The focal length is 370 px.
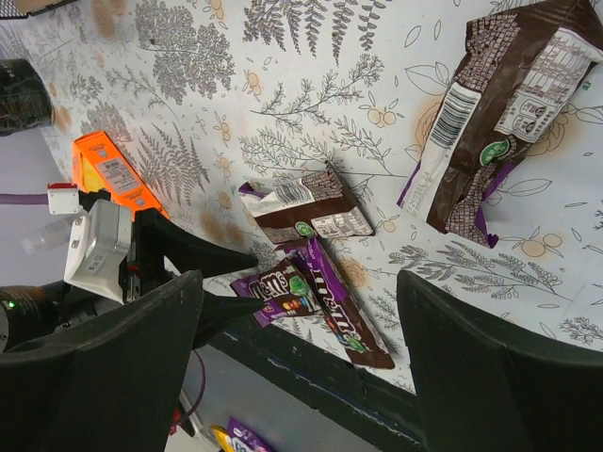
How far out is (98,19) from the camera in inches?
14.81

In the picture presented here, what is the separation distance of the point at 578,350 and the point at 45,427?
96 millimetres

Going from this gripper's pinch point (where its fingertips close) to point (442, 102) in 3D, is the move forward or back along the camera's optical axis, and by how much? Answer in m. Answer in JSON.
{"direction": "forward", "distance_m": 0.037}

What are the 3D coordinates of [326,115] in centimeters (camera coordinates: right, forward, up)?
(1.7, 25.3, 7.8)

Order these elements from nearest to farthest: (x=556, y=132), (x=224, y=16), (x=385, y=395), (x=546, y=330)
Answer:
1. (x=556, y=132)
2. (x=546, y=330)
3. (x=224, y=16)
4. (x=385, y=395)

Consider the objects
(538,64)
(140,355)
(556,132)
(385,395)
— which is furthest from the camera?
(385,395)

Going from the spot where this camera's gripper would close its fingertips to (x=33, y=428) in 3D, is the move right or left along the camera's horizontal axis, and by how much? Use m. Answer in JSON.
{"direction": "left", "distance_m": 0.042}

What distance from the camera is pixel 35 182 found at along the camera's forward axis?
27.54 inches

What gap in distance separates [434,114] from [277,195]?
0.427 feet

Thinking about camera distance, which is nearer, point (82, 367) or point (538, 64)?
point (82, 367)

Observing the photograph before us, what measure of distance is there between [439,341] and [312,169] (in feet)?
0.656

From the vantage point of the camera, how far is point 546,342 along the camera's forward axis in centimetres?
7.7

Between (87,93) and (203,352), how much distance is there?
43.9 centimetres

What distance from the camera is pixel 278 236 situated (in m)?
0.327

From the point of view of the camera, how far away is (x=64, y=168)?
0.673m

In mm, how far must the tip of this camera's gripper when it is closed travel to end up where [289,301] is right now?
211

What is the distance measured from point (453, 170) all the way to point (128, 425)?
0.575ft

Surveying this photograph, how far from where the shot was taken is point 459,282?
24.5cm

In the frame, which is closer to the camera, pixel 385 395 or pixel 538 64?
pixel 538 64

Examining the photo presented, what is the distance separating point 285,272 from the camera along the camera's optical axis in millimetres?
334

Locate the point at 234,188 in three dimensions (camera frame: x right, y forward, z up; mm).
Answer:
(-66, 361, 40)

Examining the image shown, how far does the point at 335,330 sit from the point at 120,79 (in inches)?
13.88

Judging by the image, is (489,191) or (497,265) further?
(497,265)

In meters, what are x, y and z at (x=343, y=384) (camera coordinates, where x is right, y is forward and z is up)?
(0.045, 0.400, -0.168)

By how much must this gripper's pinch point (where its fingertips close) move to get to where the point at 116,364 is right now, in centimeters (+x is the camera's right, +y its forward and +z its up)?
(-3.9, -6.9, -1.0)

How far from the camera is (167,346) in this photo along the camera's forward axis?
109 millimetres

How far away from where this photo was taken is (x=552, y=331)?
8.66 inches
